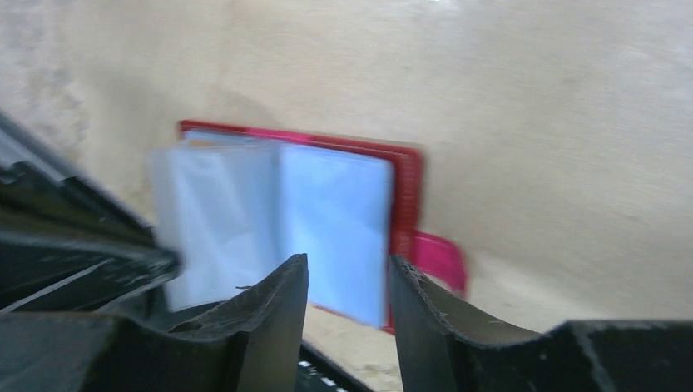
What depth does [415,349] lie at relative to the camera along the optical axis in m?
0.09

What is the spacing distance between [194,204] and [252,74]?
7.5 centimetres

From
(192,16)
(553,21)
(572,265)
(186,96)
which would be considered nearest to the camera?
(553,21)

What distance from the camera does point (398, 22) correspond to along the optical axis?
15.0 centimetres

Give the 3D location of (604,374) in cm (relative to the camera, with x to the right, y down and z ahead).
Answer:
(2.2, 1.5, 2.9)

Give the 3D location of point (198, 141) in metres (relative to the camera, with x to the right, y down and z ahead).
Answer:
(-0.087, -0.032, 0.213)

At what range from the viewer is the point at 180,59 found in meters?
0.22

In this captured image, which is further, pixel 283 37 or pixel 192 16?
pixel 192 16

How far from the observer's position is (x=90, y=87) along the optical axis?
0.27 metres

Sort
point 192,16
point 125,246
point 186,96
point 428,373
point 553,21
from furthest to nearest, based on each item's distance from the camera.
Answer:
point 186,96
point 192,16
point 125,246
point 553,21
point 428,373

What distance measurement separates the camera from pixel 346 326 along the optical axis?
0.724 feet

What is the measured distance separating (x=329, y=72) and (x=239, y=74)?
0.06 metres

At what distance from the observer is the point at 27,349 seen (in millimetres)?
31

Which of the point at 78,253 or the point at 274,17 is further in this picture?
the point at 274,17

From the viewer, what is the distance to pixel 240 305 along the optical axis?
0.289ft

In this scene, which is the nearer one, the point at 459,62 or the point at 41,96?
the point at 459,62

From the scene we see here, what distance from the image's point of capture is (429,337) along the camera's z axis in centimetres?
7.2

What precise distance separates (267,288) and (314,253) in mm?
100

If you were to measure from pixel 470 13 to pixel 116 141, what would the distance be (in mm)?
265

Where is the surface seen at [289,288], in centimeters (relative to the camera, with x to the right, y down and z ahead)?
(-1.6, 2.6, 10.2)

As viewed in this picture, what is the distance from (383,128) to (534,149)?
0.210 ft

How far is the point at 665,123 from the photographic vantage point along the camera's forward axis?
0.12 meters
